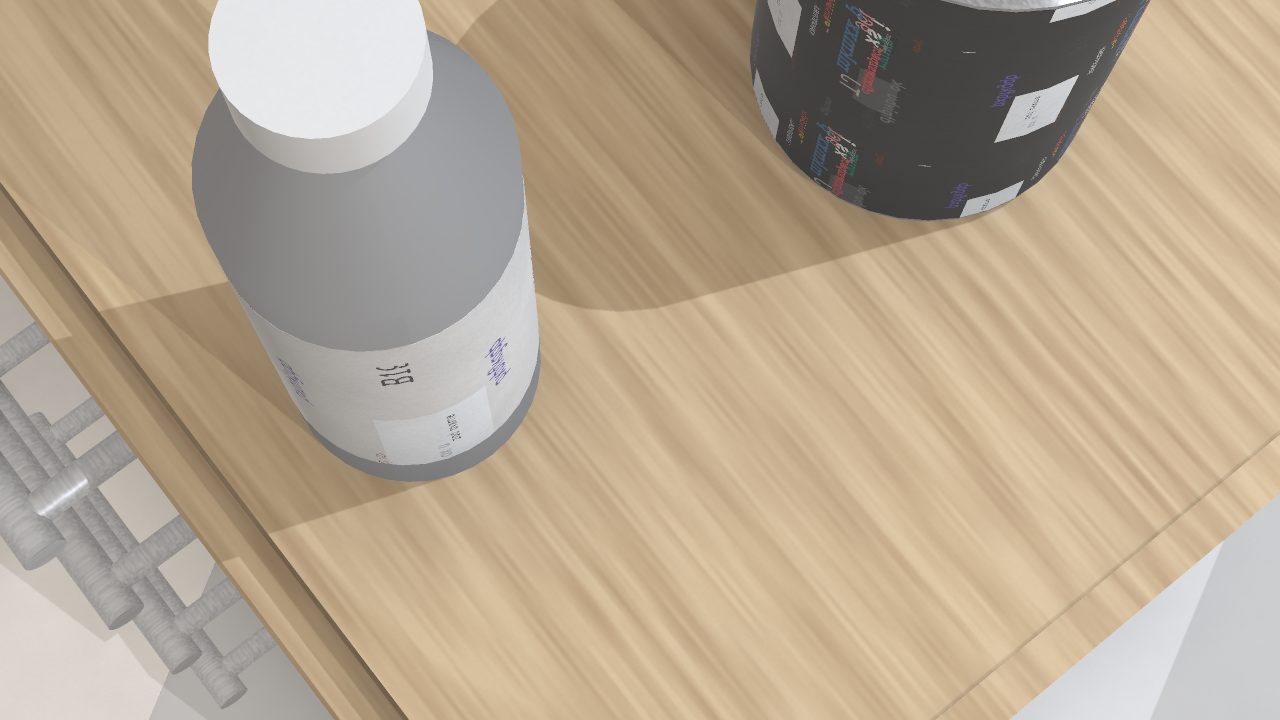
- How much farther away does the spot at (608, 143) sit than the bottle at (372, 228)? Round it.
- 0.14 m
- How much farther away does the spot at (34, 344) sit than the spot at (650, 646)? Round it.
- 0.24 m
- How much farther away does the spot at (45, 421) sit than the spot at (239, 428)? Round it.
- 0.30 m
- How distant is the spot at (945, 463) from the bottle at (372, 228)? Round it.
- 0.17 m
- Is the spot at (146, 25) more distant from the camera than 0.19 m?
- Yep
